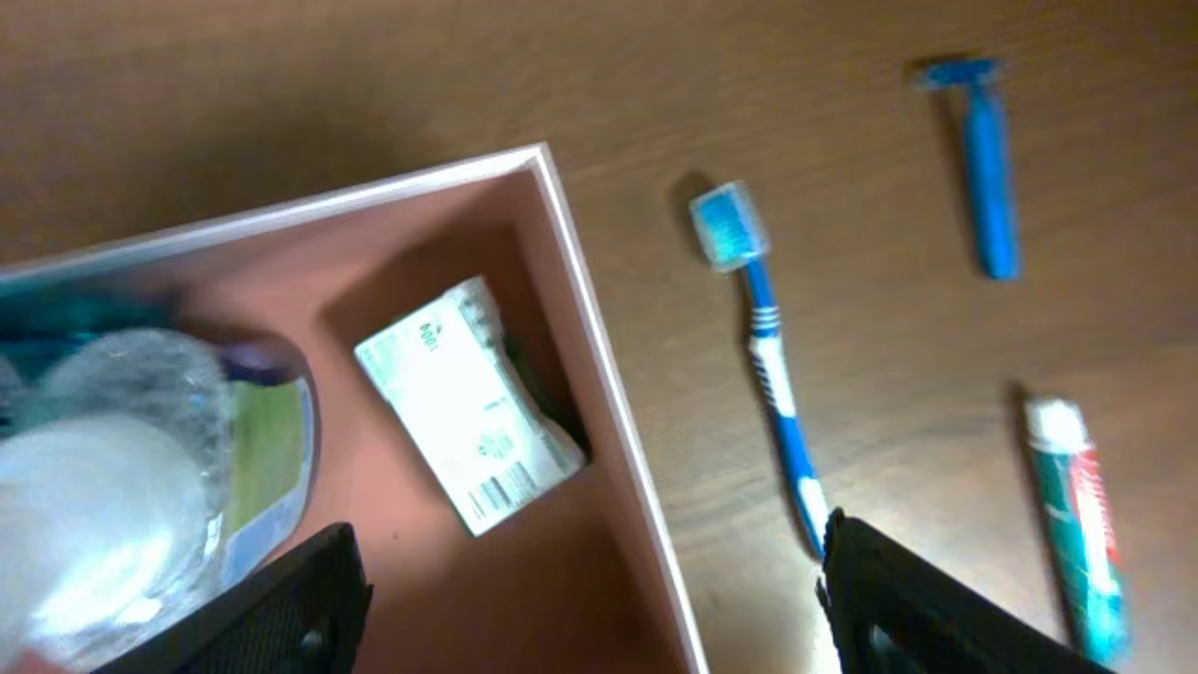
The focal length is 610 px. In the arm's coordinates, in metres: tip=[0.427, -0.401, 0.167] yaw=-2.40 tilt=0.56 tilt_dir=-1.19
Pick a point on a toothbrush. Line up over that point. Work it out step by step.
Toothbrush: at (734, 242)
Spot straight below the gripper: (517, 449)
Error right in the image ~ 0.097 m
Error up in the image ~ 0.090 m
Image right, in the arm's axes = (cos(yaw), sin(yaw)) = (cos(-2.40), sin(-2.40)) = (-0.737, -0.675)
Image up, in the arm's axes = (-sin(yaw), cos(yaw)) = (0.675, -0.737)
Move = error right * image right + error up * image up = 0.097 * (-0.737, -0.675) + 0.090 * (0.675, -0.737) = (-0.011, -0.132) m
Target = tip + move = (0.427, -0.401) + (-0.011, -0.132) = (0.416, -0.533) m
Distance to move = sqrt((-0.011)**2 + (-0.132)**2) = 0.132 m
Lined up to begin with (within 0.02 m)? 0.132 >= 0.02, so no
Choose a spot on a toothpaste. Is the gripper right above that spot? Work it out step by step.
Toothpaste: at (1071, 489)
Spot straight below the gripper: (517, 449)
Error right in the image ~ 0.281 m
Error up in the image ~ -0.027 m
Image right, in the arm's axes = (cos(yaw), sin(yaw)) = (cos(-2.40), sin(-2.40)) = (-0.737, -0.675)
Image up, in the arm's axes = (-sin(yaw), cos(yaw)) = (0.675, -0.737)
Move = error right * image right + error up * image up = 0.281 * (-0.737, -0.675) + (-0.027) * (0.675, -0.737) = (-0.225, -0.170) m
Target = tip + move = (0.427, -0.401) + (-0.225, -0.170) = (0.202, -0.571) m
Distance to move = sqrt((-0.225)**2 + (-0.170)**2) = 0.282 m
Lined up (within 0.02 m)? 0.282 >= 0.02, so no
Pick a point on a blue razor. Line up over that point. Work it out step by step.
Blue razor: at (966, 73)
Spot straight below the gripper: (517, 449)
Error right in the image ~ 0.227 m
Error up in the image ~ 0.185 m
Image right, in the arm's axes = (cos(yaw), sin(yaw)) = (cos(-2.40), sin(-2.40)) = (-0.737, -0.675)
Image up, in the arm's axes = (-sin(yaw), cos(yaw)) = (0.675, -0.737)
Move = error right * image right + error up * image up = 0.227 * (-0.737, -0.675) + 0.185 * (0.675, -0.737) = (-0.042, -0.290) m
Target = tip + move = (0.427, -0.401) + (-0.042, -0.290) = (0.385, -0.691) m
Distance to move = sqrt((-0.042)**2 + (-0.290)**2) = 0.293 m
Lined up to begin with (within 0.02 m)? 0.293 >= 0.02, so no
